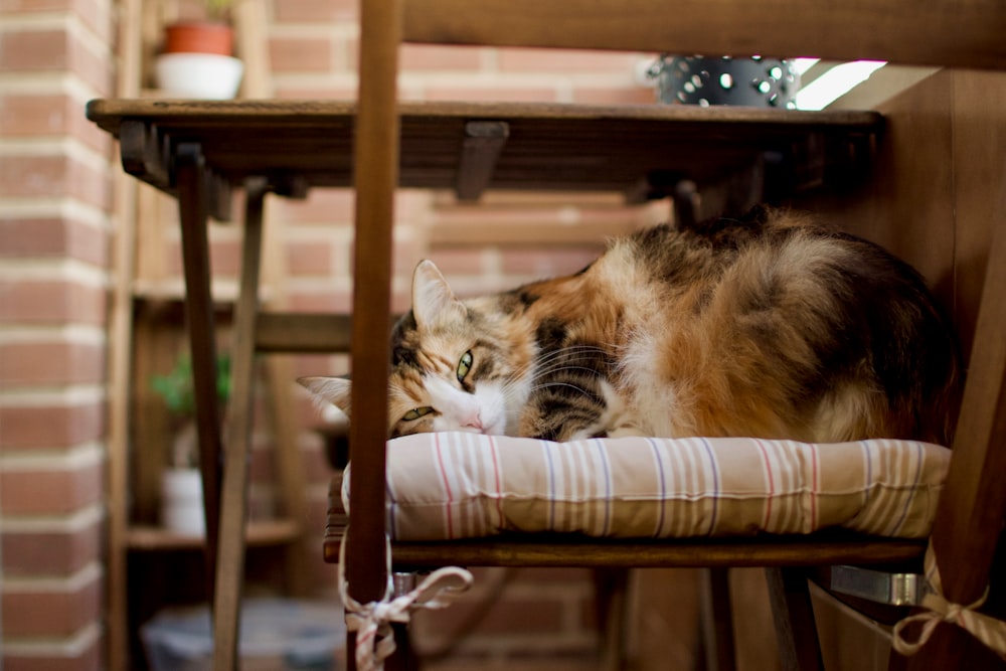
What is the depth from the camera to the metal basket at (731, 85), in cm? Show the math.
Edge pixels: (647, 75), (796, 79)
Physical size parallel to the image plane ≈ 23.2 cm
Size in pixels = sqrt((796 - 647)^2 + (79 - 75)^2) = 149 px
Focal length ≈ 840 px
Depth = focal length * physical size / size in pixels = 840 * 23.2 / 149 = 130.8 cm
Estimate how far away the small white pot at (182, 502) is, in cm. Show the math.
Edge pixels: (182, 467), (183, 534)
Physical size parallel to the image plane ≈ 15.0 cm
Size in pixels = sqrt((183 - 182)^2 + (534 - 467)^2) = 67 px
Depth = focal length * physical size / size in pixels = 840 * 15.0 / 67 = 188.1 cm
